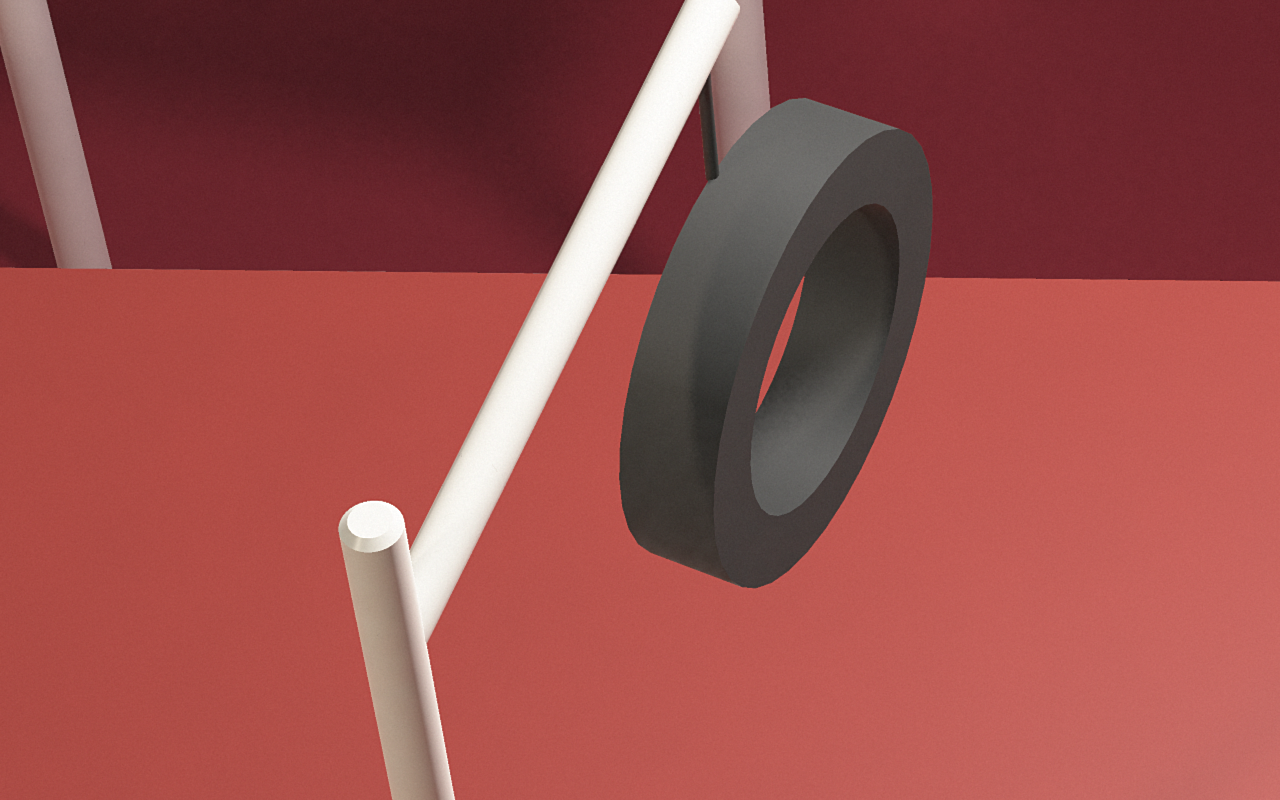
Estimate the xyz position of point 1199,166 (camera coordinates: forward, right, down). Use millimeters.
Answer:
(2377, 302, -126)

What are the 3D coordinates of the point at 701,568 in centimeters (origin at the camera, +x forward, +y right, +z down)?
(100.7, 1.4, 3.9)

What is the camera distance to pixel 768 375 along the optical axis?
51.91 inches

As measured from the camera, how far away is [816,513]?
1.044 meters

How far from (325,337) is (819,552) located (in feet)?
0.574

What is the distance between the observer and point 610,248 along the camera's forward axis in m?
0.926

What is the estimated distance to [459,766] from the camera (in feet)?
4.045

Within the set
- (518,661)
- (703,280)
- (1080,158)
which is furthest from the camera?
(1080,158)

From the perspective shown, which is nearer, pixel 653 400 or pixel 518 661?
pixel 653 400

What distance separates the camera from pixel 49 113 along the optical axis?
2257 millimetres

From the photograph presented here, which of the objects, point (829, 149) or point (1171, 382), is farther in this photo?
point (1171, 382)

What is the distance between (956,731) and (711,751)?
69 millimetres

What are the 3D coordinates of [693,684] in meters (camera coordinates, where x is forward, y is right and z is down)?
(1.245, 0.015, 0.081)

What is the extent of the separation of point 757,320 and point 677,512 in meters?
0.051

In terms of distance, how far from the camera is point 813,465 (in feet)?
3.424

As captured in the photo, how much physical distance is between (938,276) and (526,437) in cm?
143.7

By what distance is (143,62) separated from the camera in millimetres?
2489

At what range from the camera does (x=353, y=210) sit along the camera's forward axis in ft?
7.880

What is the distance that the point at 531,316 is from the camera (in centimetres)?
92.1

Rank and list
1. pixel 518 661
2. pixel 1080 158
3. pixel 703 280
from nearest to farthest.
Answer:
pixel 703 280 < pixel 518 661 < pixel 1080 158

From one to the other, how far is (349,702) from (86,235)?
1113 millimetres

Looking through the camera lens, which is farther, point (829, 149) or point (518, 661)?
point (518, 661)
